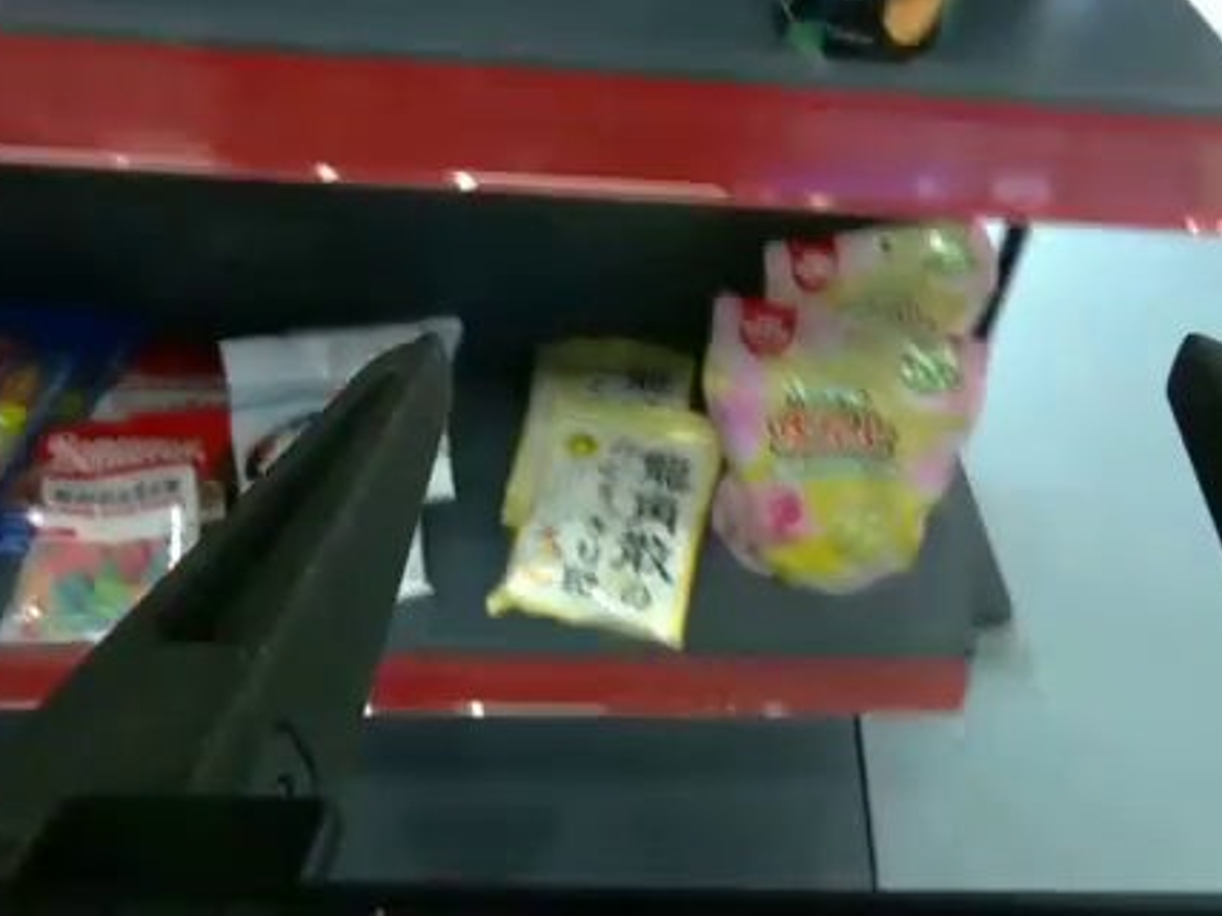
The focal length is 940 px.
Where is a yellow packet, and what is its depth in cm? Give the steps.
Location: (608, 530)
Edges: (537, 502), (702, 536)
Apparent size = sqrt((702 - 537)^2 + (536 - 502)^2) = 168 px
Physical size: about 11.9 cm
Depth = focal length * physical size / apparent size = 940 * 11.9 / 168 = 66.6 cm
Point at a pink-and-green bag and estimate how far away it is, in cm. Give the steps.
Location: (837, 419)
Edges: (716, 425), (951, 476)
Apparent size = sqrt((951 - 716)^2 + (476 - 425)^2) = 240 px
Physical size: about 15.5 cm
Depth = focal length * physical size / apparent size = 940 * 15.5 / 240 = 60.7 cm
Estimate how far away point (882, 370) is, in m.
0.575
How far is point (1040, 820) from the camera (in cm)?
108.4
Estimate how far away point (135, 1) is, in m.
0.317
